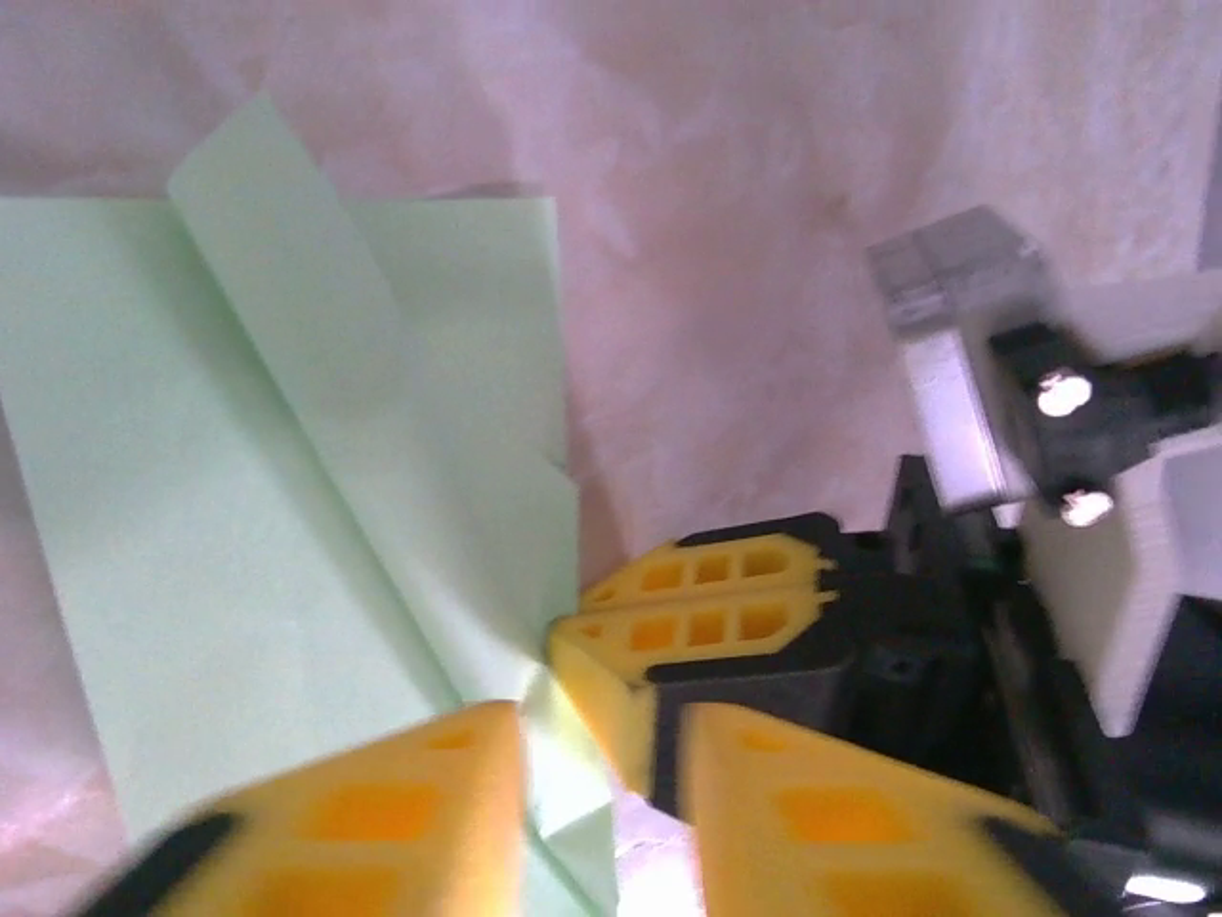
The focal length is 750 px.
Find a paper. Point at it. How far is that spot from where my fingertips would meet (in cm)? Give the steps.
Where the fingertips would meet: at (604, 739), depth ≈ 9.4 cm
Paper: at (249, 644), depth ≈ 13.3 cm
Forward = object depth − fingertip depth = 13.3 − 9.4 = 3.9 cm
Right of the fingertips ≈ -6.3 cm
Down from the fingertips ≈ -0.2 cm
Straight-line distance = √(forward² + right² + down²) = √(3.9² + (-6.3)² + (-0.2)²) = 7.4 cm
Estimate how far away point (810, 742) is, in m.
0.08
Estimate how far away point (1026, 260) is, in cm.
10.4
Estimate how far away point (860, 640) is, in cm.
13.3
